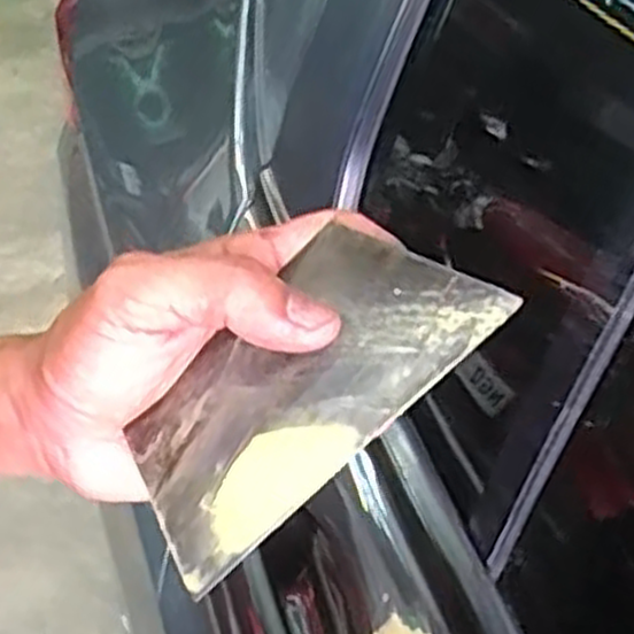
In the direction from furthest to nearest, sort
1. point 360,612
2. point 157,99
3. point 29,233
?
point 29,233 → point 157,99 → point 360,612

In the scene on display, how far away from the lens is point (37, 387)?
299 millimetres

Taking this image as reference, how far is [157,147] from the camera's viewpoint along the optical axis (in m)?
1.520

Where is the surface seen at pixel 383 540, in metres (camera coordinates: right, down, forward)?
(0.028, 0.095, 0.381)

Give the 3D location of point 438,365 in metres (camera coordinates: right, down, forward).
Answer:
(0.033, 0.014, 0.259)

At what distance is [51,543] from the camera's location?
5.240 ft

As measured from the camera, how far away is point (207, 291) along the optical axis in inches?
10.89

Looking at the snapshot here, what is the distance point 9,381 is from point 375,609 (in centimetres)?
17.9

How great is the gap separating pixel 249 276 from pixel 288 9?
0.312 m

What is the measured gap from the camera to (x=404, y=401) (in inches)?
10.17

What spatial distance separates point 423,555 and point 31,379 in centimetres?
17.3

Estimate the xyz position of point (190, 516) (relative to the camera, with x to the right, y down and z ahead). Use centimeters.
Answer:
(-3.9, 6.1, 27.0)

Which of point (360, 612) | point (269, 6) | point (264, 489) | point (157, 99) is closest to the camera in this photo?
point (264, 489)

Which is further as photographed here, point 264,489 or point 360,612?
point 360,612

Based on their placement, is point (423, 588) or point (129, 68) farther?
point (129, 68)

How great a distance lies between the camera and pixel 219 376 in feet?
0.988

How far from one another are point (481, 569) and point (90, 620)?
1302 mm

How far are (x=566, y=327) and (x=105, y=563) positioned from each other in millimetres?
975

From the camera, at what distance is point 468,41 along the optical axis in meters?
1.426

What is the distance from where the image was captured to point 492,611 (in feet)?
1.113

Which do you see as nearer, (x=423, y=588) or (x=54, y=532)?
(x=423, y=588)

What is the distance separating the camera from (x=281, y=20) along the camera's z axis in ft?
1.819

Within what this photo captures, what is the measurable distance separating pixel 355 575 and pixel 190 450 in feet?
0.446
